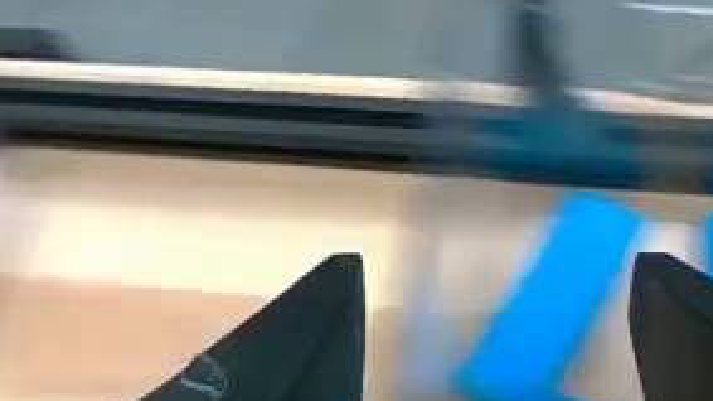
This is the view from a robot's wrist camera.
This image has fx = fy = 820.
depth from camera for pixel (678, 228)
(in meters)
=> 0.266 m.
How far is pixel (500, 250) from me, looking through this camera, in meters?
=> 0.278 m.
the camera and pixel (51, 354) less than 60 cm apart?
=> Yes.
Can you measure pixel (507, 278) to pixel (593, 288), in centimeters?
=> 3.3 cm.
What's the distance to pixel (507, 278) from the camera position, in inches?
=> 10.7 in.
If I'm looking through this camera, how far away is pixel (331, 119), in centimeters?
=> 30.2 cm.
